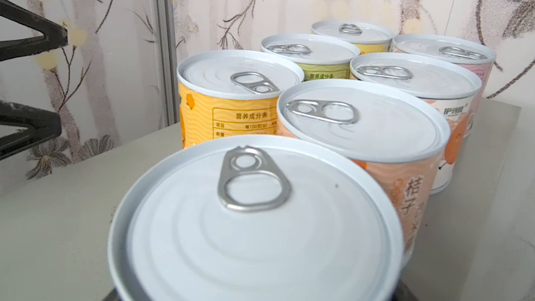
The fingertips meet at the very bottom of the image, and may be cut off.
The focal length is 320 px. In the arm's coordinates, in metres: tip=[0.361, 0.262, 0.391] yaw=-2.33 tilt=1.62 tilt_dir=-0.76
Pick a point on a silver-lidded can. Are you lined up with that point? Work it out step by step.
Silver-lidded can: pixel (248, 226)
Going straight down, the gripper lands at: (254, 297)
Error right in the image ≈ -0.002 m
Error up in the image ≈ -0.002 m
Image right, in the arm's axes = (cos(yaw), sin(yaw)) = (cos(-2.33), sin(-2.33)) = (-0.688, -0.725)
Image up, in the arm's axes = (-sin(yaw), cos(yaw)) = (0.725, -0.688)
Move = error right × image right + error up × image up = -0.002 × (-0.688, -0.725) + (-0.002) × (0.725, -0.688) = (0.000, 0.003) m
New position = tip + move = (0.361, 0.262) + (0.000, 0.003) = (0.361, 0.265) m
Length of the move = √(0.000² + 0.003²) = 0.003 m
Lined up (within 0.02 m)? 0.003 < 0.02, so yes
